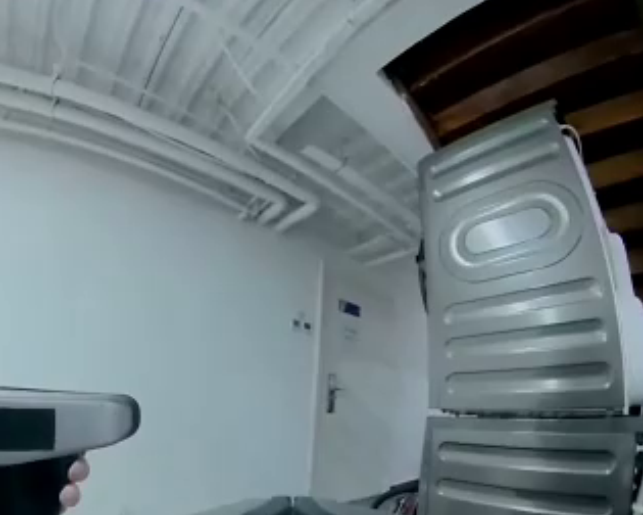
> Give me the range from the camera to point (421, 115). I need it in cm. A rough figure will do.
159 cm from the camera.
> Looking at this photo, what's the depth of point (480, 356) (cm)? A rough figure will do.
That's 68 cm.
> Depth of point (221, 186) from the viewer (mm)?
It's 2147 mm away.
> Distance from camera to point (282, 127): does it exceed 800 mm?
Yes
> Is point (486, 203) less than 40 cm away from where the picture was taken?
No
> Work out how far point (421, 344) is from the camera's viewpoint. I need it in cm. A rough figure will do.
The camera is 293 cm from point (421, 344).
